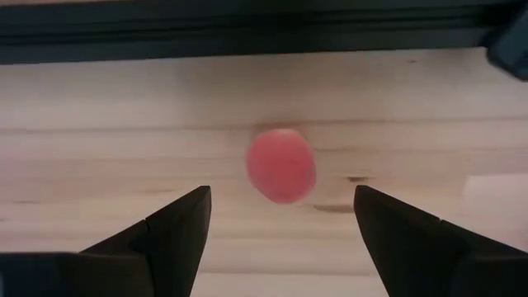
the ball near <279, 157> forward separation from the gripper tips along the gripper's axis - 0.6 inches.
